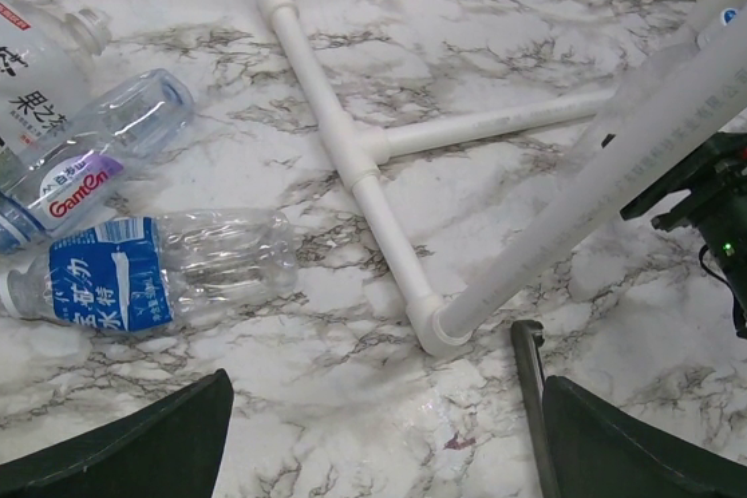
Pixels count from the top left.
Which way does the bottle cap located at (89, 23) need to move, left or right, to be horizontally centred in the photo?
Right
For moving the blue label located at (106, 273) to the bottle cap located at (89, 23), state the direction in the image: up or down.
Up
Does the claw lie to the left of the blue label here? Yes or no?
No
